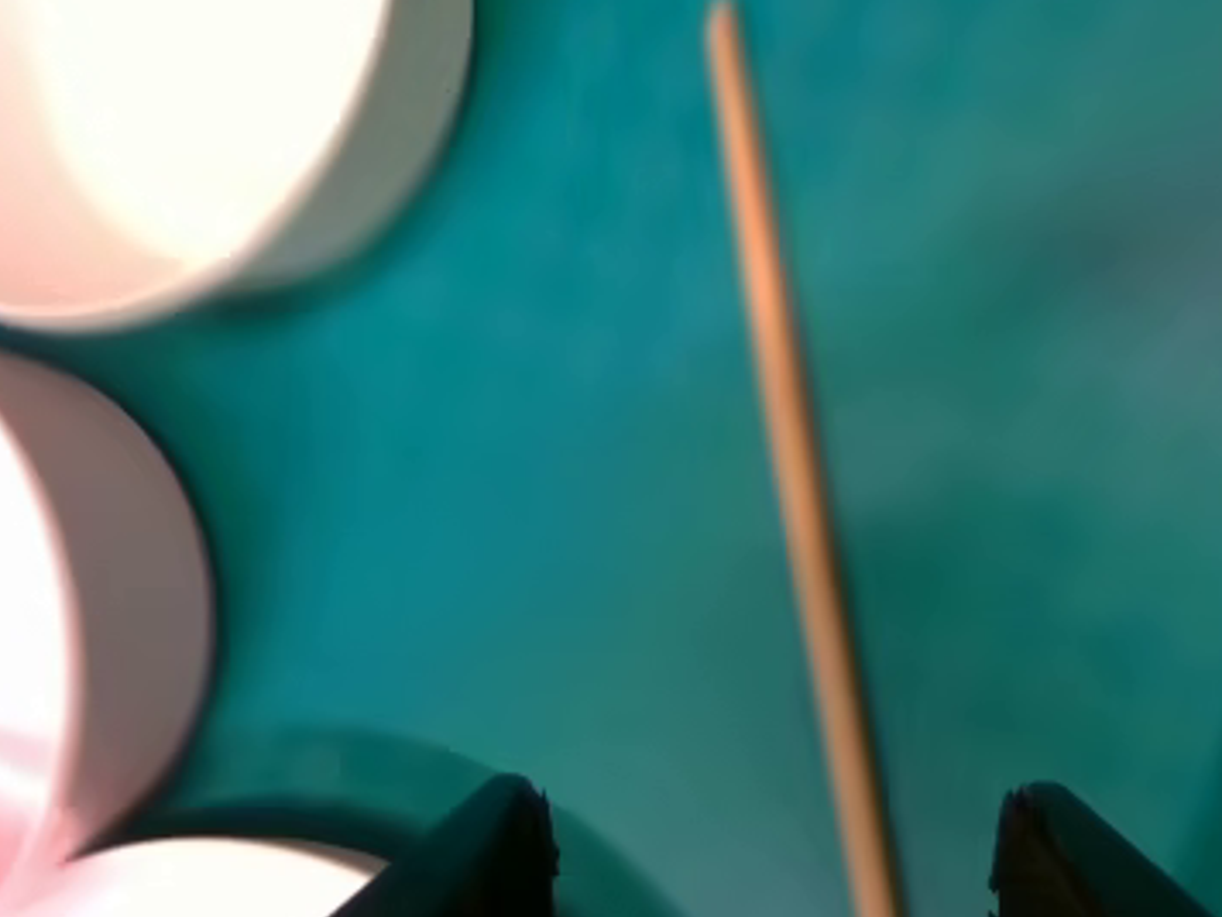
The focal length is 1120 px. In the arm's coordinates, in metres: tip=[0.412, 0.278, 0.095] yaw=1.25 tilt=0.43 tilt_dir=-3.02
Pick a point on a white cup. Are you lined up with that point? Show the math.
White cup: pixel (111, 22)
Spot straight below the gripper: (887, 603)
Offset right in the picture: about -0.150 m
Offset up in the picture: about 0.108 m
Picture right, in the arm's axes = (cos(yaw), sin(yaw)) = (cos(1.25), sin(1.25)) = (0.315, 0.949)
Picture up, in the arm's axes = (-sin(yaw), cos(yaw)) = (-0.949, 0.315)
Move = offset right * picture right + offset up * picture up = -0.150 * (0.315, 0.949) + 0.108 * (-0.949, 0.315) = (-0.150, -0.108) m
Goal = tip + move = (0.412, 0.278) + (-0.150, -0.108) = (0.262, 0.170) m
Length of the move = sqrt((-0.150)^2 + (-0.108)^2) = 0.185 m
Lined up (within 0.02 m)? 0.185 >= 0.02, so no
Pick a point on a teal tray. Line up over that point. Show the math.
Teal tray: pixel (1196, 80)
Spot straight below the gripper: (887, 603)
Offset right in the picture: about 0.051 m
Offset up in the picture: about 0.088 m
Picture right, in the arm's axes = (cos(yaw), sin(yaw)) = (cos(1.25), sin(1.25)) = (0.315, 0.949)
Picture up, in the arm's axes = (-sin(yaw), cos(yaw)) = (-0.949, 0.315)
Move = offset right * picture right + offset up * picture up = 0.051 * (0.315, 0.949) + 0.088 * (-0.949, 0.315) = (-0.067, 0.076) m
Goal = tip + move = (0.412, 0.278) + (-0.067, 0.076) = (0.345, 0.354) m
Length of the move = sqrt((-0.067)^2 + 0.076^2) = 0.101 m
Lined up before moving (within 0.02 m)? 0.101 >= 0.02, so no
